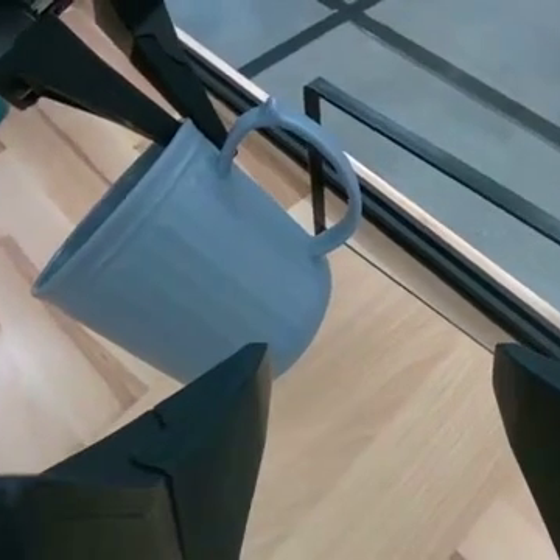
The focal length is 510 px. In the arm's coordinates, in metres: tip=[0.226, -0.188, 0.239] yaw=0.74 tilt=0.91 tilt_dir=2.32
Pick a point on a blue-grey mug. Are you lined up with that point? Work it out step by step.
Blue-grey mug: at (185, 271)
Where the gripper would land if it went straight down: (371, 504)
Error right in the picture ≈ -0.065 m
Error up in the picture ≈ 0.050 m
Picture right, in the arm's axes = (cos(yaw), sin(yaw)) = (cos(0.74), sin(0.74)) = (0.738, 0.674)
Picture up, in the arm's axes = (-sin(yaw), cos(yaw)) = (-0.674, 0.738)
Move = error right × picture right + error up × picture up = -0.065 × (0.738, 0.674) + 0.050 × (-0.674, 0.738) = (-0.082, -0.007) m
New position = tip + move = (0.226, -0.188) + (-0.082, -0.007) = (0.144, -0.195) m
Distance to move = √((-0.082)² + (-0.007)²) = 0.082 m
Lined up (within 0.02 m)? 0.082 ≥ 0.02, so no
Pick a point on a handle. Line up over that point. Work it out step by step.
Handle: at (262, 117)
Where the gripper would land if it went straight down: (371, 504)
Error right in the picture ≈ -0.040 m
Error up in the picture ≈ 0.093 m
Picture right, in the arm's axes = (cos(yaw), sin(yaw)) = (cos(0.74), sin(0.74)) = (0.738, 0.674)
Picture up, in the arm's axes = (-sin(yaw), cos(yaw)) = (-0.674, 0.738)
Move = error right × picture right + error up × picture up = -0.040 × (0.738, 0.674) + 0.093 × (-0.674, 0.738) = (-0.092, 0.042) m
New position = tip + move = (0.226, -0.188) + (-0.092, 0.042) = (0.134, -0.146) m
Distance to move = √((-0.092)² + 0.042²) = 0.101 m
Lined up already (within 0.02 m)? 0.101 ≥ 0.02, so no
